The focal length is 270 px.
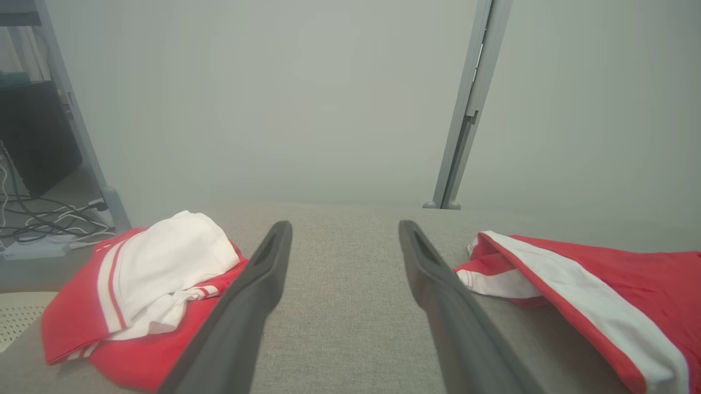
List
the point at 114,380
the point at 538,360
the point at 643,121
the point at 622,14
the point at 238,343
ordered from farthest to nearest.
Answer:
the point at 643,121
the point at 622,14
the point at 538,360
the point at 114,380
the point at 238,343

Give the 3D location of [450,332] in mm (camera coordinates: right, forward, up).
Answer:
(24, 64, -29)

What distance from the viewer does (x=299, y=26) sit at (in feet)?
1.901

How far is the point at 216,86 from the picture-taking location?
0.638 meters

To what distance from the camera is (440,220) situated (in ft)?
1.483

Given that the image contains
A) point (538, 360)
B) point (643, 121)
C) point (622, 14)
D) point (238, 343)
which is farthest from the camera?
point (643, 121)

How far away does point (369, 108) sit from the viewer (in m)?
0.667

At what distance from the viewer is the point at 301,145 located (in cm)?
71.2

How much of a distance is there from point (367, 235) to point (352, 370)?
200mm

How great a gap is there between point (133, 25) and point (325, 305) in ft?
2.440

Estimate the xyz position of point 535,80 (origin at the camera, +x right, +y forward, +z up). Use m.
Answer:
(0.447, 0.632, 0.313)

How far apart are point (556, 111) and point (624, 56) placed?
0.187 meters

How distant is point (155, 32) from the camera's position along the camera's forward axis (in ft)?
1.898

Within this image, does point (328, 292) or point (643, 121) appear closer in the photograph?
point (328, 292)

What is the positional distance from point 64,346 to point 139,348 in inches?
2.33

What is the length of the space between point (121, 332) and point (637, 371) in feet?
1.329

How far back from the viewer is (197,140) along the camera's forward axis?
0.703 meters

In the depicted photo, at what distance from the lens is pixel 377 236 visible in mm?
395

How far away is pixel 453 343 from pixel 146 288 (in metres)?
0.291

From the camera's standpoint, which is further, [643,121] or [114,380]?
[643,121]

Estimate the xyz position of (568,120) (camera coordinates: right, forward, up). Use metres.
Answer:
(0.567, 0.677, 0.232)

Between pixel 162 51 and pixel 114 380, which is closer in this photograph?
pixel 114 380

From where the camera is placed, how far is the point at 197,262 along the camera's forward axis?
293 millimetres
